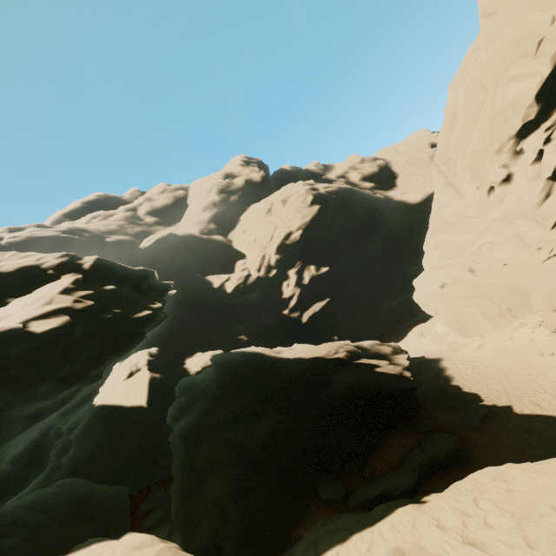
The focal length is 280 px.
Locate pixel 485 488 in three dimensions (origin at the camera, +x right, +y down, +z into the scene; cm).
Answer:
(466, 473, 625)

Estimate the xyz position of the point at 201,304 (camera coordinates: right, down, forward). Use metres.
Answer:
(-15.36, 5.36, 56.19)

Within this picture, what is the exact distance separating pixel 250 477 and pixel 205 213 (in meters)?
65.7

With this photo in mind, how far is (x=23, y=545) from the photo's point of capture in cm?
1661

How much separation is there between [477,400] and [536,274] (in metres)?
11.2

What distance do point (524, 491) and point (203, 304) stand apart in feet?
179

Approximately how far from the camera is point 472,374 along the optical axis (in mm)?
20844

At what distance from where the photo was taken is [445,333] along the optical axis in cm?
2983

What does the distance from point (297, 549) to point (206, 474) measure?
40.1 feet

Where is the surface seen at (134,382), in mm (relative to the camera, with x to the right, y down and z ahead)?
(-19492, 14192, 37688)

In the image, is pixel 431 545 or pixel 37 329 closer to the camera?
pixel 431 545

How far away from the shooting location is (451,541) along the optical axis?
5336mm

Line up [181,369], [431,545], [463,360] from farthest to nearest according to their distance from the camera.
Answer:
[181,369] > [463,360] > [431,545]

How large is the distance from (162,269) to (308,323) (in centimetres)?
3605

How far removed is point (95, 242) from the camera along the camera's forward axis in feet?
210

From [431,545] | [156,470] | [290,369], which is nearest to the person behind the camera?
[431,545]

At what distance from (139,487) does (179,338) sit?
22130 millimetres

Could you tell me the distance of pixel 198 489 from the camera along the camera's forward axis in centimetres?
1647

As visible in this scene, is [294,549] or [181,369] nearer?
[294,549]

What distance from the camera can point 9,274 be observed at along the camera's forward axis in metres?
14.3

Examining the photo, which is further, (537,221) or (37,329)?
(537,221)

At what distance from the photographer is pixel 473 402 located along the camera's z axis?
17.5m

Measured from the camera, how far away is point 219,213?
73.1m
